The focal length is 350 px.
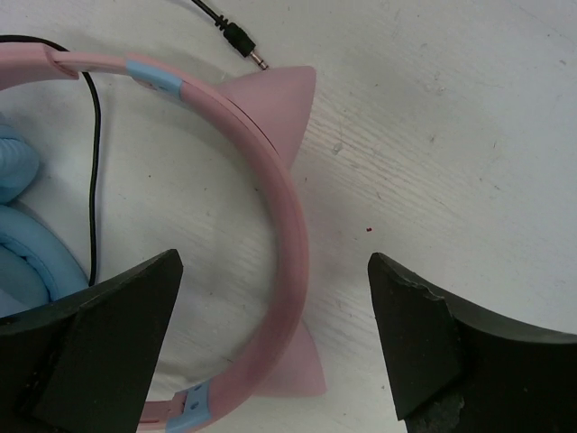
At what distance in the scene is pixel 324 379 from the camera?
0.195 metres

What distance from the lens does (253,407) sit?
19.9 cm

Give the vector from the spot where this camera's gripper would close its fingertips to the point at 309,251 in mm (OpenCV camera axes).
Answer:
(17, -1, 35)

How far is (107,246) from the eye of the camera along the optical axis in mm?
189

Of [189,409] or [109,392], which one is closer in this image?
[109,392]

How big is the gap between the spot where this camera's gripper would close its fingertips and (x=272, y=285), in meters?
0.042

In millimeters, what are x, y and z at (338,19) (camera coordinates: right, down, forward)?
(24, -96, 166)

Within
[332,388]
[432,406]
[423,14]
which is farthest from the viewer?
[332,388]

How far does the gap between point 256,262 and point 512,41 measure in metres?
0.163

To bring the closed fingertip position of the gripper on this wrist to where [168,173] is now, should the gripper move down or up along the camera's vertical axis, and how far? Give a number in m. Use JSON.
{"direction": "up", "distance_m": 0.041}

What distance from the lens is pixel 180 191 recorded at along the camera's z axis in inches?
7.19

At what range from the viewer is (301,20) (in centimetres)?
16.7

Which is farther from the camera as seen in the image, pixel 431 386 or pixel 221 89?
pixel 221 89

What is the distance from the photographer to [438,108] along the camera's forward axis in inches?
6.70

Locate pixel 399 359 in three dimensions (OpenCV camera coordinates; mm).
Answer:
(36, 44, 113)

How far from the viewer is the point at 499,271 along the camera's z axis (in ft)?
0.593

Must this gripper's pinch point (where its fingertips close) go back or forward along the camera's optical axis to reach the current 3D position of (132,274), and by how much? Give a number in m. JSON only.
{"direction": "back", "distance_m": 0.034}

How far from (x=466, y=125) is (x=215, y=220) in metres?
0.133

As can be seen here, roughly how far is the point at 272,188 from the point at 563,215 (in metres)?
0.146

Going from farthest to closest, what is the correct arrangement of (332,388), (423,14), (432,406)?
(332,388)
(423,14)
(432,406)

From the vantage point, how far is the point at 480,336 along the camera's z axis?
0.068 meters

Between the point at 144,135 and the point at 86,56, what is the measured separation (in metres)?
0.044

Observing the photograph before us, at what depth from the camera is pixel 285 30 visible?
168 mm

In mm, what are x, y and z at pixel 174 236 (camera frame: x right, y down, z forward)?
(-60, 8, 186)

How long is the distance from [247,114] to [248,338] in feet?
0.387

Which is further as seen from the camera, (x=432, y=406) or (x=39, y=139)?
(x=39, y=139)

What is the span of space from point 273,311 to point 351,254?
5.1 cm
